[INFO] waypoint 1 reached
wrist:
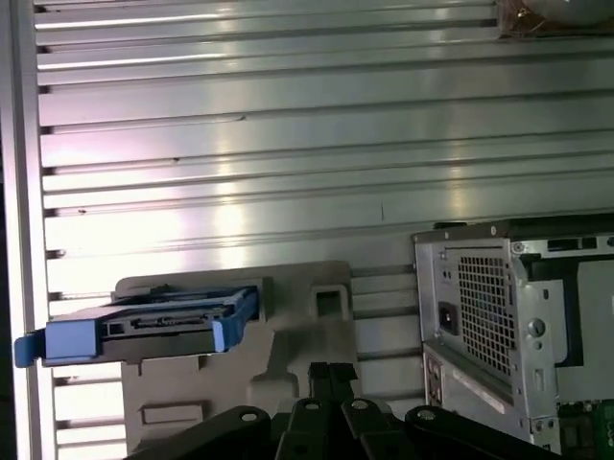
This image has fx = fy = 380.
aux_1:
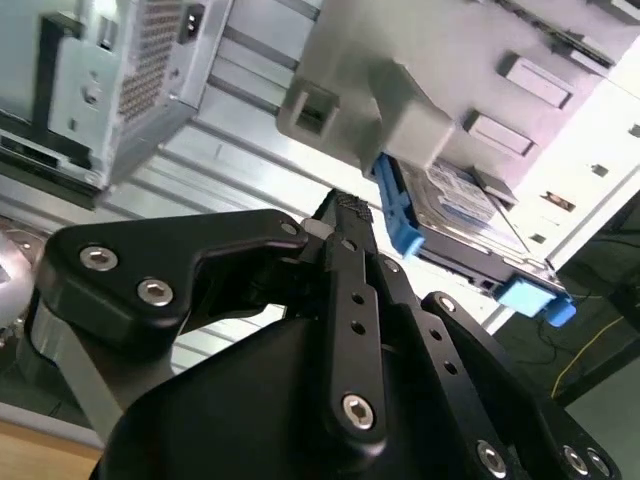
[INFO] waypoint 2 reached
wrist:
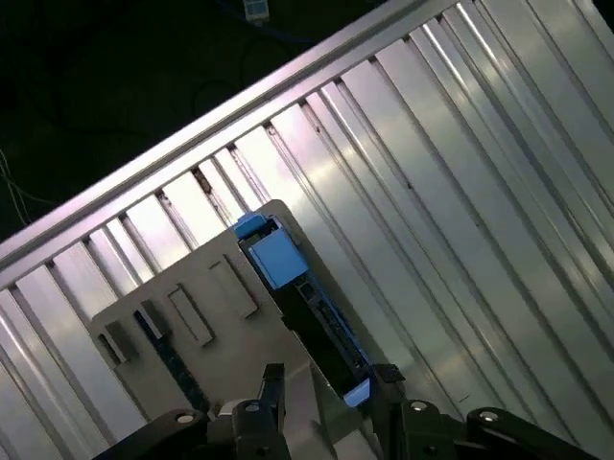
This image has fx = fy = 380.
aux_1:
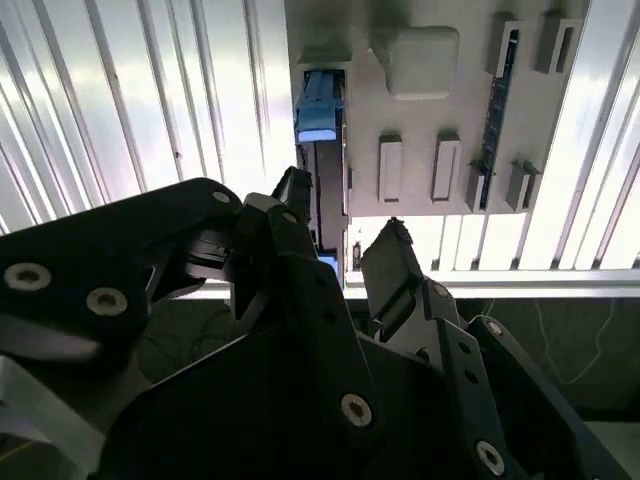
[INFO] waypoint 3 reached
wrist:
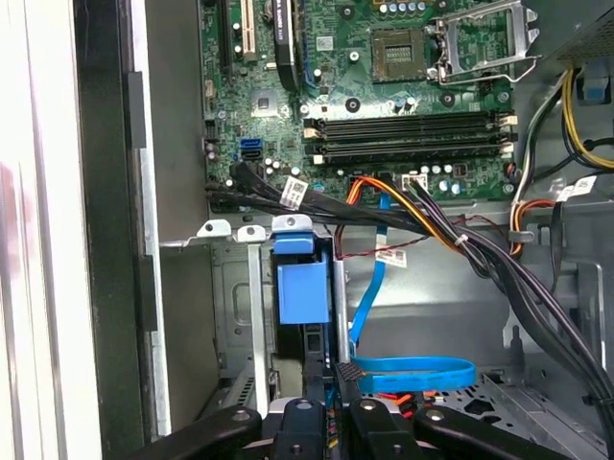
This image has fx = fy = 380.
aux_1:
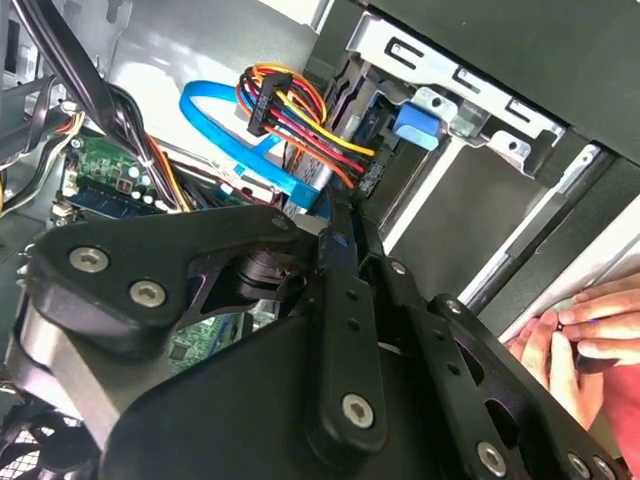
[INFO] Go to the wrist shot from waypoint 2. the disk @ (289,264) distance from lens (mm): 197
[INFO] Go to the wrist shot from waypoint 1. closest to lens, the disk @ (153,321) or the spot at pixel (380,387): disk @ (153,321)
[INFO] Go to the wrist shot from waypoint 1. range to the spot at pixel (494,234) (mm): 212
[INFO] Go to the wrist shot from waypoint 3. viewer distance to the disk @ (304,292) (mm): 166
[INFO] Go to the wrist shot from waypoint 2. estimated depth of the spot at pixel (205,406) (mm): 328
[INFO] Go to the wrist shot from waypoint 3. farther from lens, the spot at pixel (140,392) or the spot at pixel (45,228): spot at pixel (45,228)
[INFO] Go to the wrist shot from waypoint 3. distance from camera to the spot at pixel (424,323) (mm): 320
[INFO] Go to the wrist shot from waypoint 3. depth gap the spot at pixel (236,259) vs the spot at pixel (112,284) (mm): 170
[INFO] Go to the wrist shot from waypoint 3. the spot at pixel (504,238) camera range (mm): 304
